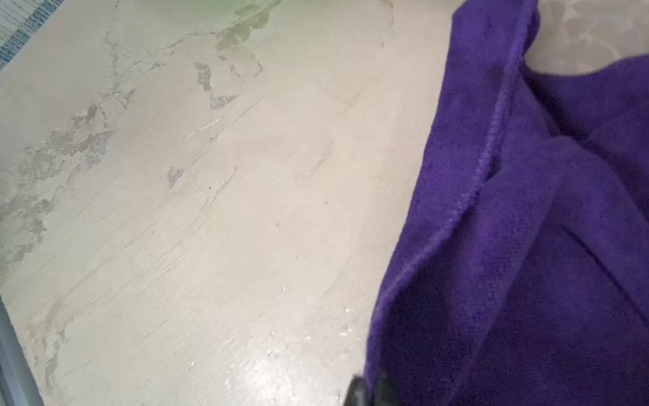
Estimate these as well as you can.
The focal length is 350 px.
In this image, the depth of point <451, 94> is roughly 169 millimeters.
The nearer to the camera, of point <90, 164> and point <149, 388>, is point <149, 388>.
Measured in 3D, the distance from point <451, 94> to point <149, 388> is 260 millimeters.
In the real scene, point <90, 164> and point <168, 231> are separated by 133 millimeters, point to point.
The camera sees point <89, 394> at a depth of 278 millimeters.
